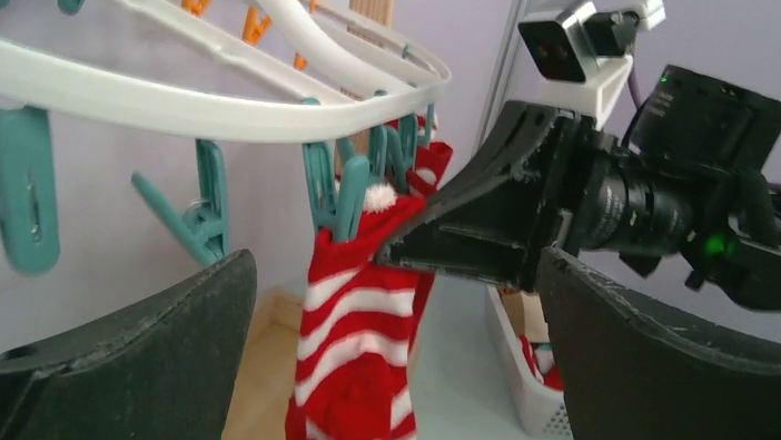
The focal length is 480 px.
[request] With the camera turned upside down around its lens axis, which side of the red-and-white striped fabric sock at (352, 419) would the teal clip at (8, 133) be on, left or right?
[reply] right
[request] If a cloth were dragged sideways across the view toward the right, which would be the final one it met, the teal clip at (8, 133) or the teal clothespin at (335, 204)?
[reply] the teal clothespin
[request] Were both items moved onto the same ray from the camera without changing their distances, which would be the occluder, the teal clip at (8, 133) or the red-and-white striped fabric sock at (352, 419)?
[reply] the teal clip
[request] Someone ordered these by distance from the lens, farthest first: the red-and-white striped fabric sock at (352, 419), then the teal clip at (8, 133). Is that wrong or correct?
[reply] correct
